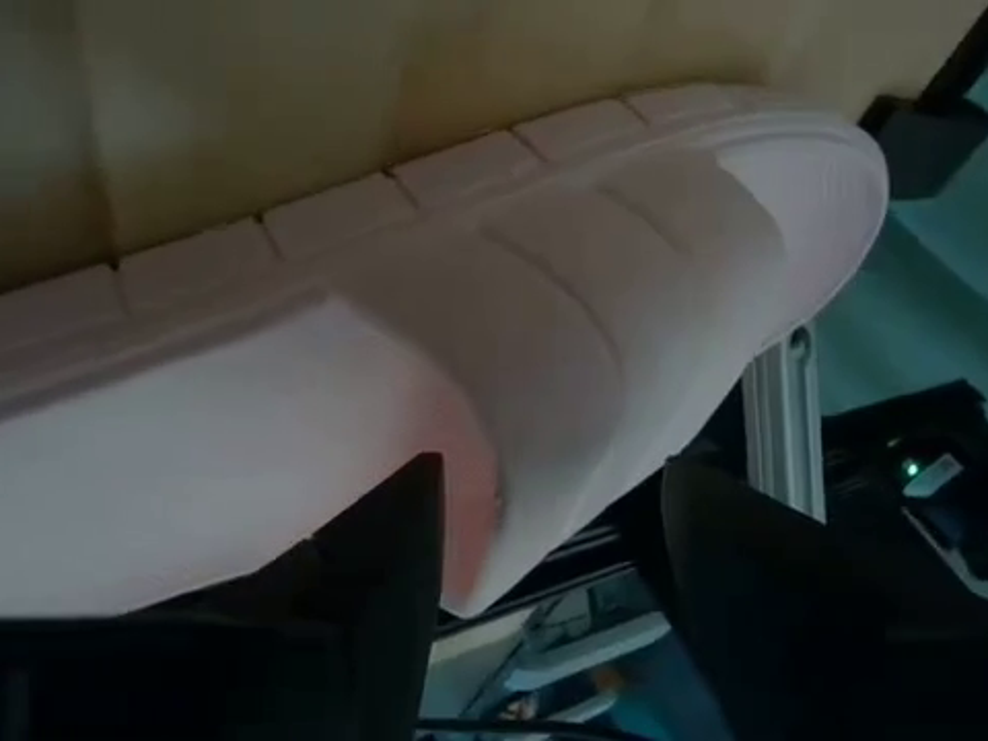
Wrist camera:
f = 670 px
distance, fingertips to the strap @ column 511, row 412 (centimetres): 1.8
